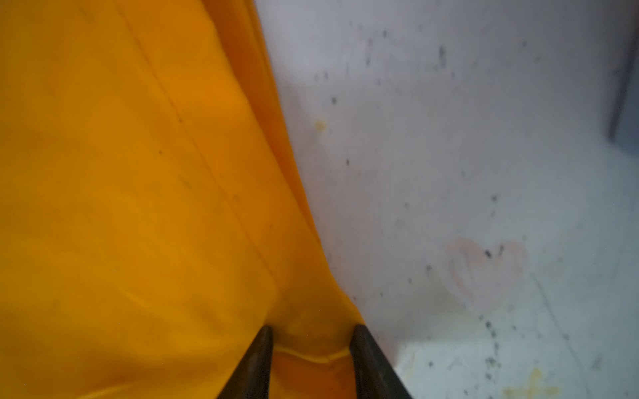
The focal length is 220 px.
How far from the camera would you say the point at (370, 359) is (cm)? Approximately 7.1 centimetres.
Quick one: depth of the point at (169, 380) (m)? 0.098 metres or so.
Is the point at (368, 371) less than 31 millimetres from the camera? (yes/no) no
